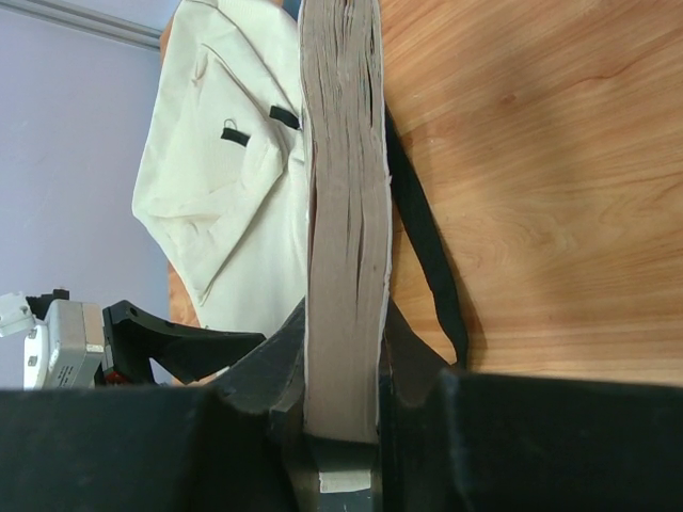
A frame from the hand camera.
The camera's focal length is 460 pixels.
Question: Tell me the distance from the viewpoint to the bag at (218, 193). [centimetres] Roughly is fine. Reply in plain English.
Answer: From the viewpoint of this photo, the bag at (218, 193) is 47 centimeters away.

Question: Estimate, in the real 3D scene, the distance from the bag at (218, 193) to the surface at (393, 185). [centimetres] Roughly is fine. Reply in plain English.
Answer: Between the bag at (218, 193) and the surface at (393, 185), the distance is 20 centimeters.

Question: Is the surface at (393, 185) more than 10 centimeters from where the picture was taken?
Answer: yes

